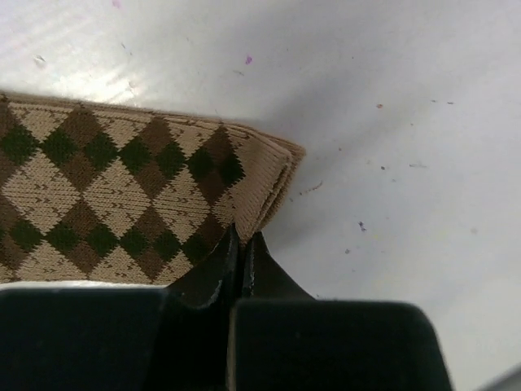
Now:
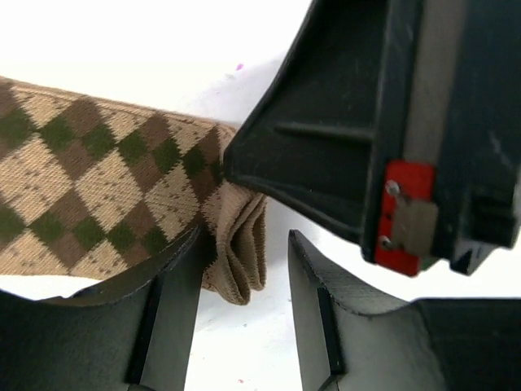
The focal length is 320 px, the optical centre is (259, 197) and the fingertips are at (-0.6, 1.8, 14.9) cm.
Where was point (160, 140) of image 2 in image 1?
[162, 145]
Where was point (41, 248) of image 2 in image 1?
[58, 256]
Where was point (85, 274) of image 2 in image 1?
[103, 278]
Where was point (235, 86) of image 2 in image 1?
[246, 83]
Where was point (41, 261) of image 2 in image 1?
[60, 268]
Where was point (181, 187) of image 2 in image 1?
[189, 191]
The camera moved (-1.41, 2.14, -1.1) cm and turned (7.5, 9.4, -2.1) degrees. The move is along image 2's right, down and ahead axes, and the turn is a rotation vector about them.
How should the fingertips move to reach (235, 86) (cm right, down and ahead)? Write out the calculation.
Match in image 1: (246, 83)
Lens distortion: small
Without the rotation = (246, 83) rotated by (-7.5, -9.4, 2.1) degrees = (197, 125)
Shift in y = 125 - 86 = 39 px
Pixels from centre = 125 - 197 = -72 px
Depth = (focal length * move down - pixels from centre * move ahead) / shift = (320 * 2.14 - (-72) * (-1.1)) / 39 = (684.8 - 79.2) / 39 = 605.6 / 39 = 15.5 cm
Right of the camera = (x - centre x) * depth / focal length = (235 - 259) * 15.5 / 320 = -1.2 cm
Down from the camera = (y - centre y) * depth / focal length = (86 - 197) * 15.5 / 320 = -5.4 cm
From the fingertips = (right, down, depth) - fingertips = (-1.2, -5.4, 15.5) - (-0.6, 1.8, 14.9) = (-0.6, -7.2, 0.6) cm
Would closing now pinch that exact spot? no
